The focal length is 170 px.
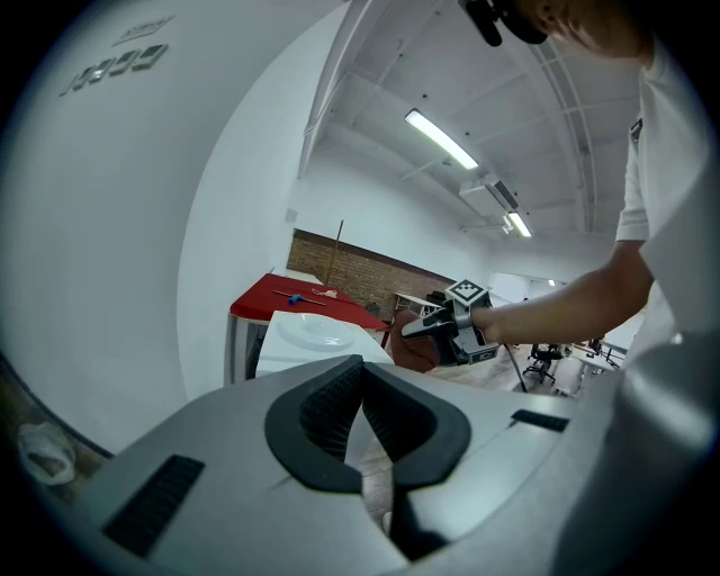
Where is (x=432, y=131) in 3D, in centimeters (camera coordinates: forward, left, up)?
(148.1, -82.4, 173.8)

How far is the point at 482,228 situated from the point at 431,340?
4293mm

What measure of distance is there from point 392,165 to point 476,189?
1549 mm

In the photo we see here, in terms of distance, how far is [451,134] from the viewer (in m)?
1.70

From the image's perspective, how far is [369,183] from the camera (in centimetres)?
273.3

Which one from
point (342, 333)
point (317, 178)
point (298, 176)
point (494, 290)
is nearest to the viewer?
point (342, 333)

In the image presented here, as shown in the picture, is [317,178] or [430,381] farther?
[317,178]

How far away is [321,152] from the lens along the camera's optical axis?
2335 mm

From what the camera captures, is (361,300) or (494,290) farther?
(494,290)

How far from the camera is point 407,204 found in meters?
3.06

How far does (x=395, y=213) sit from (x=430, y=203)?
93.1 cm

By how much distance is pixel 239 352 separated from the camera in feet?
2.08

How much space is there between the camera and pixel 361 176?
265.8 cm

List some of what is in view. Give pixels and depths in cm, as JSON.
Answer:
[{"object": "cloth", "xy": [408, 349], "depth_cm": 32.5}, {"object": "dispenser", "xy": [306, 336], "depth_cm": 31.4}]

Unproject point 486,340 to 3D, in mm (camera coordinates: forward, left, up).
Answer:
(248, -219, -102)

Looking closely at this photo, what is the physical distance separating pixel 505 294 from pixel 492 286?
48.5 cm

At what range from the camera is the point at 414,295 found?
357.4 cm

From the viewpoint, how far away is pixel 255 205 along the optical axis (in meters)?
0.62
